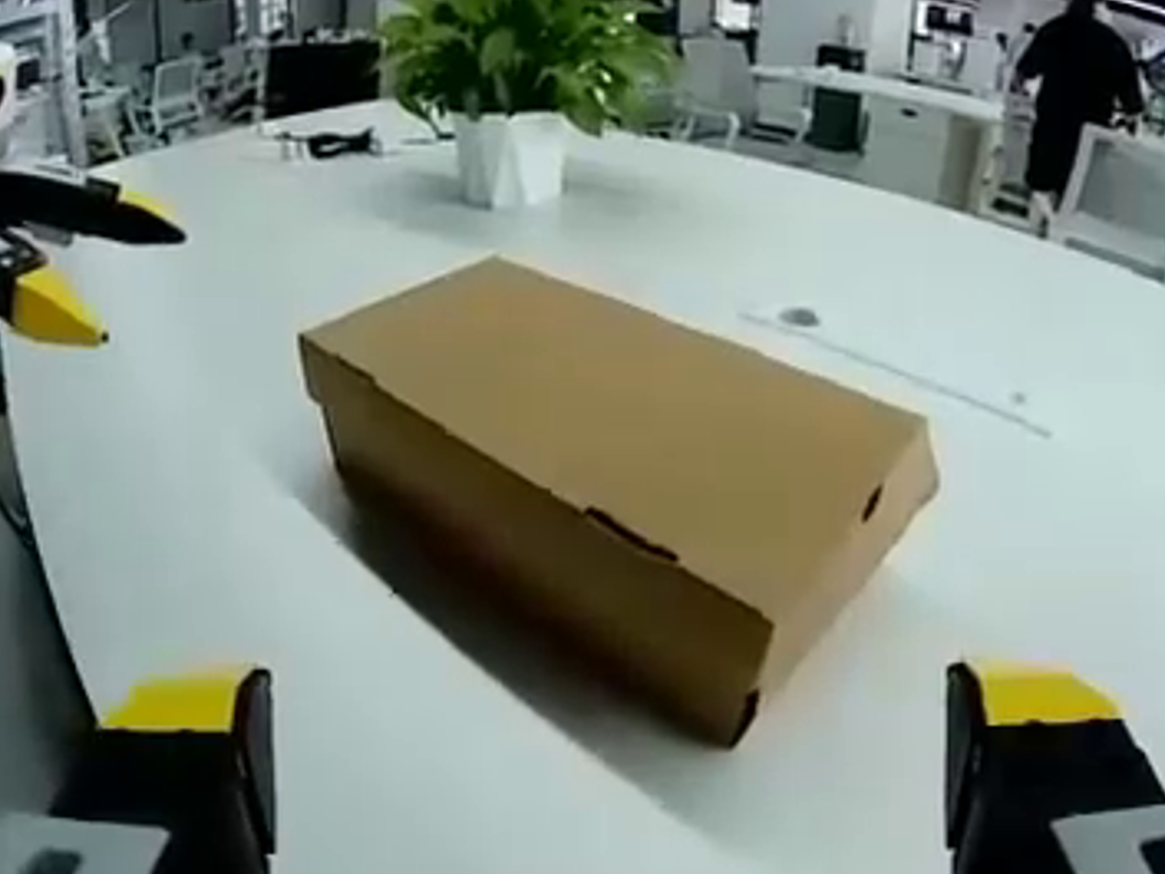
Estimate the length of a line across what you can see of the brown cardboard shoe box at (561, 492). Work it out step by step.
Real size ~ 16.3 cm
Opposite edges: (495, 582), (683, 327)
Size in the image = sqrt((683 - 495)**2 + (582 - 327)**2) = 317 px
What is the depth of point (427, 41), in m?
0.772
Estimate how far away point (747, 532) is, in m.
0.242
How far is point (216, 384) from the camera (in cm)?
49.0
